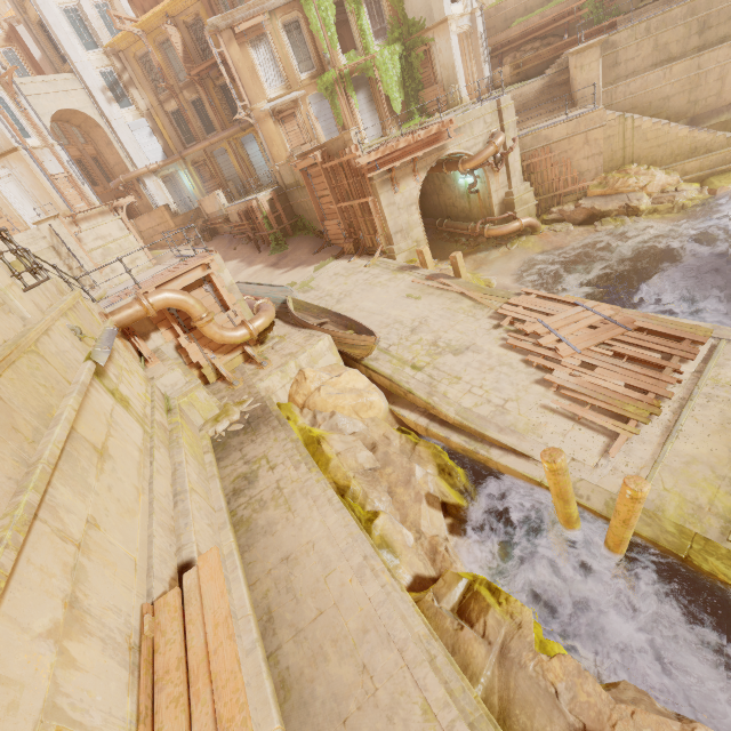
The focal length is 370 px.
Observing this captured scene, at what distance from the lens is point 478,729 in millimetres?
3646

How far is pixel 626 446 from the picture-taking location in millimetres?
7973

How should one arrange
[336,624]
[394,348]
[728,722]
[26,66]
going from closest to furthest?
[336,624]
[728,722]
[394,348]
[26,66]

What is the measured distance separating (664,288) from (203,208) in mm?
30497

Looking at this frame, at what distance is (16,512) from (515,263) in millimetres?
19334

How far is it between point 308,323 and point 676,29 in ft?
71.0

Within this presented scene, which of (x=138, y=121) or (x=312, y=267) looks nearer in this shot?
(x=312, y=267)

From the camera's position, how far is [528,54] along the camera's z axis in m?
23.6

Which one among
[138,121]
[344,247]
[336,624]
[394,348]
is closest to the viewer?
[336,624]

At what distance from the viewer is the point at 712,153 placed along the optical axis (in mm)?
16594

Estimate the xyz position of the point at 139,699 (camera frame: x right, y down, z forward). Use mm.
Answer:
(-1721, 2549, 2789)

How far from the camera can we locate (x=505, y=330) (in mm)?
11938

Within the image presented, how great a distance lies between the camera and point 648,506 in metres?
6.86

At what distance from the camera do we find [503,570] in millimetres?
7344

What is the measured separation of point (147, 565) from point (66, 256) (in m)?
17.0

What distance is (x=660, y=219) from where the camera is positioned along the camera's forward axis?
16.6 metres

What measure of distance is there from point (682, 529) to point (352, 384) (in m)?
7.95

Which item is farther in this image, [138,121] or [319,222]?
[138,121]

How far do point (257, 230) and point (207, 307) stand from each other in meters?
14.0

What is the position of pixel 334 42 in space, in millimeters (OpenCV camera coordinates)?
(-1971, -20250, 22938)

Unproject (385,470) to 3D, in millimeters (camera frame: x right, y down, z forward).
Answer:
(477, 2495, 8727)

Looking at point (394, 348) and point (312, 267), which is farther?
point (312, 267)

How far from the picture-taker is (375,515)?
7.48 meters
